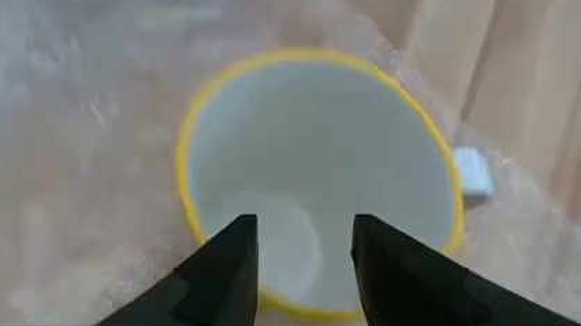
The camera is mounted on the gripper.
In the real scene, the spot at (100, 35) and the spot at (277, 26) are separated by 104 mm, point to point.
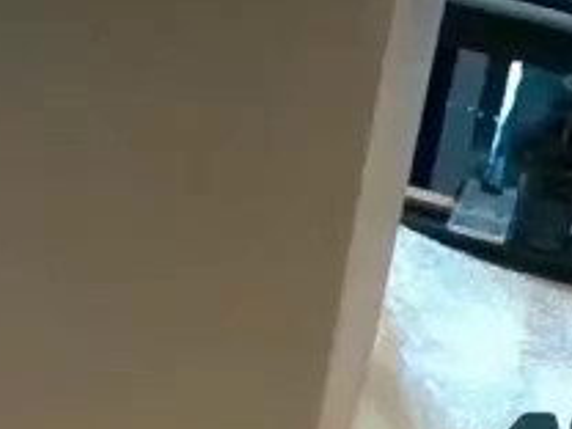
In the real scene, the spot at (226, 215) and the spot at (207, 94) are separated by 30 mm, point to point.
